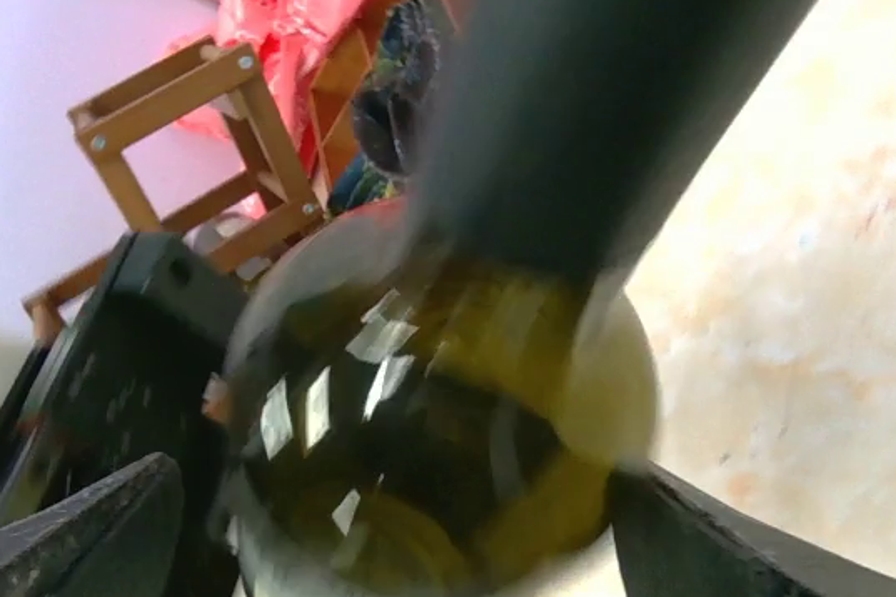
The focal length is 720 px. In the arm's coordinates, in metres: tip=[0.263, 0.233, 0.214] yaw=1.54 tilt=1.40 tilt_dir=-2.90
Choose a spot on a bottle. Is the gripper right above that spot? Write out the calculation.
Bottle: at (441, 374)
Where the gripper would land: (881, 546)
Gap right in the picture ≈ 0.036 m, ignoring height (the point only appears left of the landing spot because of the viewpoint)
Gap up in the picture ≈ 0.006 m
Picture right, in the arm's axes = (cos(yaw), sin(yaw)) = (cos(1.54), sin(1.54)) = (0.031, 1.000)
Picture up, in the arm's axes = (-sin(yaw), cos(yaw)) = (-1.000, 0.031)
Move = gap right × picture right + gap up × picture up = 0.036 × (0.031, 1.000) + 0.006 × (-1.000, 0.031) = (-0.005, 0.036) m
Goal = tip + move = (0.263, 0.233) + (-0.005, 0.036) = (0.258, 0.269) m
Length of the move = √((-0.005)² + 0.036²) = 0.036 m
Lined up (within 0.02 m)? 0.036 ≥ 0.02, so no
